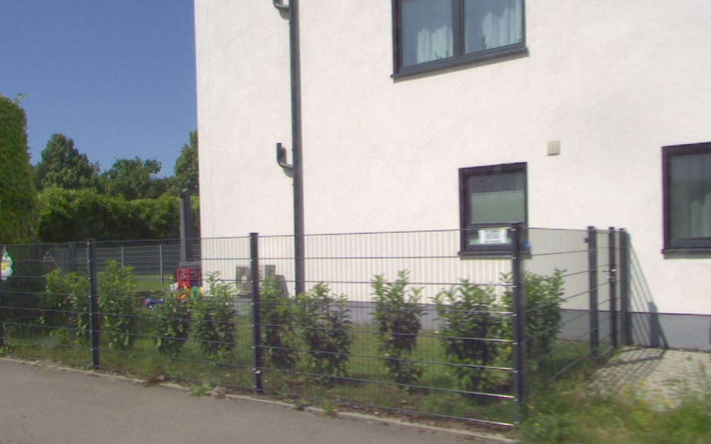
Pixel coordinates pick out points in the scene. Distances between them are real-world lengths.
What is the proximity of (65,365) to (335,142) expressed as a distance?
18.0 ft

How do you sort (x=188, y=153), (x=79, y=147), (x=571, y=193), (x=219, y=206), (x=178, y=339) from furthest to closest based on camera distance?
(x=188, y=153) > (x=79, y=147) > (x=219, y=206) > (x=571, y=193) > (x=178, y=339)

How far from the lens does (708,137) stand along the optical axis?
741cm

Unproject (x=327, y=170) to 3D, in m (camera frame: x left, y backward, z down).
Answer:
(0.49, -10.62, -0.86)

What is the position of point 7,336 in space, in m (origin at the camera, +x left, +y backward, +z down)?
(4.90, -8.38, 1.55)

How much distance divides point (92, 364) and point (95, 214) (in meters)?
25.7

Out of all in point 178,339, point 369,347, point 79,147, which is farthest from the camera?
point 79,147

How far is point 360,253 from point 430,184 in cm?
169

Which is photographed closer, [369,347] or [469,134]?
[369,347]

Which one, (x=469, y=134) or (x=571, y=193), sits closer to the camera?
(x=571, y=193)

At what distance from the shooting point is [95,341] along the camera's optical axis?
22.8 feet

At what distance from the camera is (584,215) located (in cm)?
818

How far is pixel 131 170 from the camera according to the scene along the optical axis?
2757 inches

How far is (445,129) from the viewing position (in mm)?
9377

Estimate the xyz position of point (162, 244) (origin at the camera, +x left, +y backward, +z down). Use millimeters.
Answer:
(10603, -32999, 1176)

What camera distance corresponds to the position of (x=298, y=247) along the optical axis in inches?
423

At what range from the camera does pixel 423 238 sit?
954 centimetres

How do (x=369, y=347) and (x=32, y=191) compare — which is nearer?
(x=369, y=347)

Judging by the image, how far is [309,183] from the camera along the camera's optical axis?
10.8 metres

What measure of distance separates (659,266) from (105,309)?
7.09 m

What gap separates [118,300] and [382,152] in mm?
4698

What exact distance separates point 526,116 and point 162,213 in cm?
2805

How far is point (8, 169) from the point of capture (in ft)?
30.4
